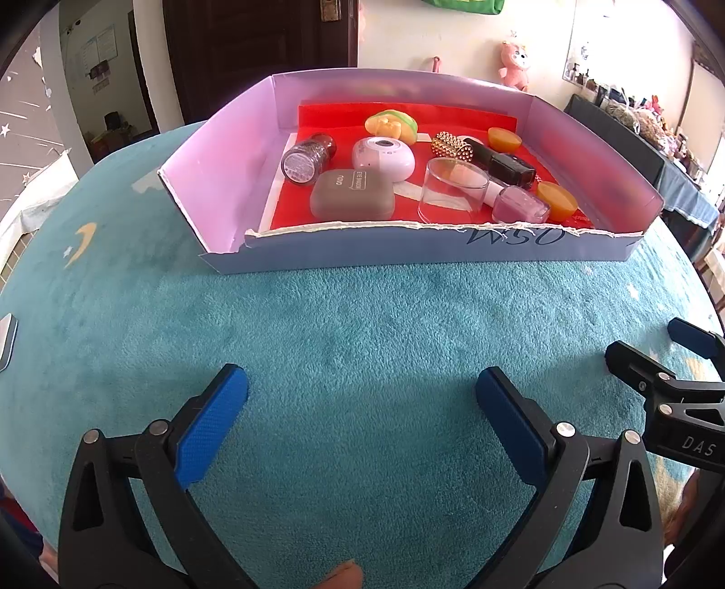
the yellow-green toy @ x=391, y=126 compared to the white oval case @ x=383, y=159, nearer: the white oval case
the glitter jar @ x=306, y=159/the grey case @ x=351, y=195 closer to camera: the grey case
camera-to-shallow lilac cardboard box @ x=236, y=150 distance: 0.158 m
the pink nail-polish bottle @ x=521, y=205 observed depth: 0.149 m
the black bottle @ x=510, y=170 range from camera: 0.180 m
